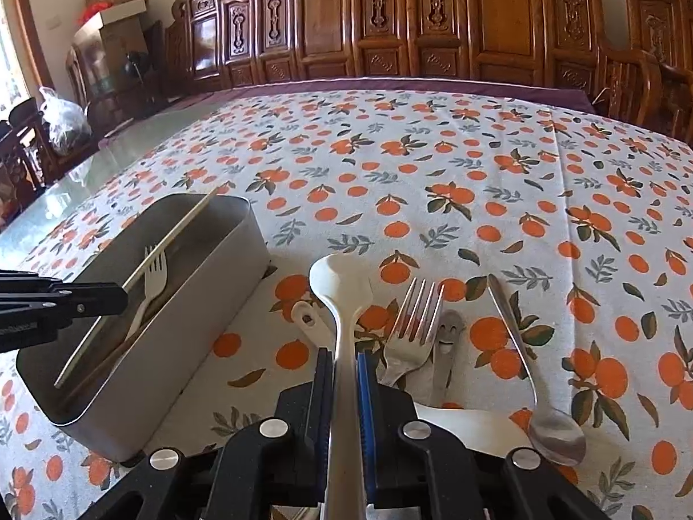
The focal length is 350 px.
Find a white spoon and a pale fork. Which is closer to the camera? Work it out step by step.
White spoon: pixel (338, 279), depth ≈ 15.5 cm
Pale fork: pixel (408, 348), depth ≈ 20.3 cm
Depths: 15.5 < 20.3
Closer to the camera: white spoon
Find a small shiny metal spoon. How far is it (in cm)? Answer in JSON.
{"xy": [553, 431], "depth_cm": 14.8}
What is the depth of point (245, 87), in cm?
146.1
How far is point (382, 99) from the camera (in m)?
0.568
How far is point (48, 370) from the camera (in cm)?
19.7
